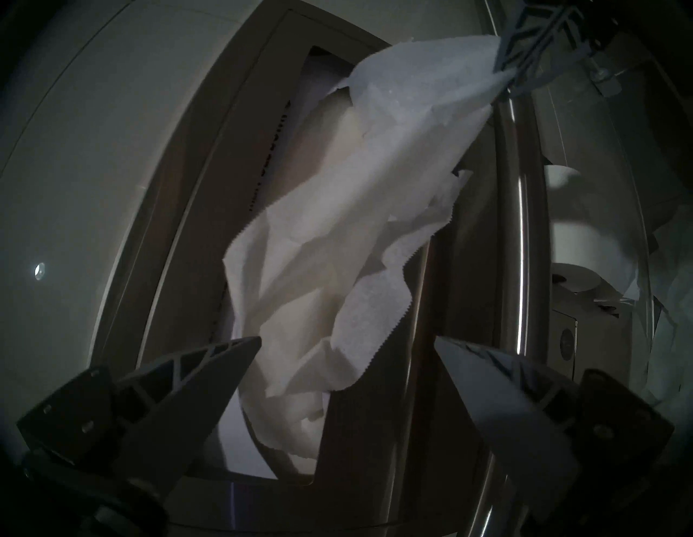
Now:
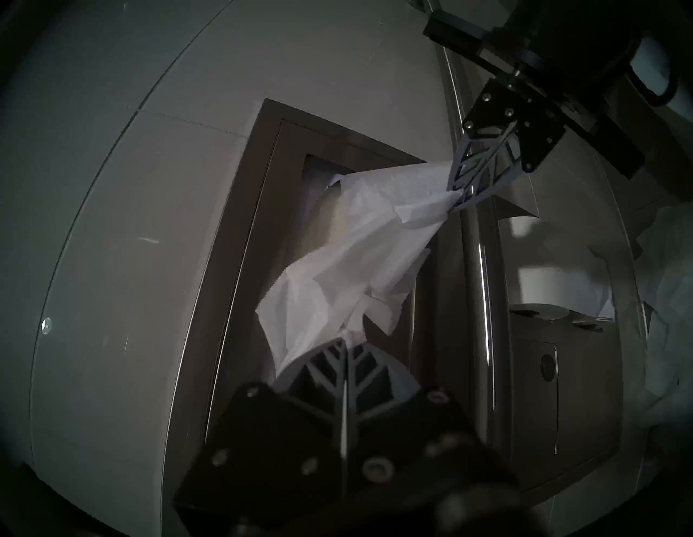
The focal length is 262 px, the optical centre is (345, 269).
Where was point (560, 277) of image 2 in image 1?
[595, 240]
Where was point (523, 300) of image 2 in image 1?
[556, 259]
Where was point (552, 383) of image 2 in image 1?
[569, 362]
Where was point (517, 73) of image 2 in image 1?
out of view
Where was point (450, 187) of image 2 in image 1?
[498, 68]
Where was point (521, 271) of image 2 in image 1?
[554, 225]
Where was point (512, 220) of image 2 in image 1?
[548, 168]
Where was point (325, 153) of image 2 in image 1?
[336, 50]
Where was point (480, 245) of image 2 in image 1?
[520, 175]
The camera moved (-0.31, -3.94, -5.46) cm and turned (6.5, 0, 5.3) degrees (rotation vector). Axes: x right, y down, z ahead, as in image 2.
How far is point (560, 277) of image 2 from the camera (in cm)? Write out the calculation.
Same point in image 1: (595, 240)
Lens distortion: too large to triangulate
Estimated depth: about 30.1 cm
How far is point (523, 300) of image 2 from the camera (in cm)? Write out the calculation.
Same point in image 1: (556, 259)
Lens distortion: too large to triangulate
Estimated depth: about 29.5 cm
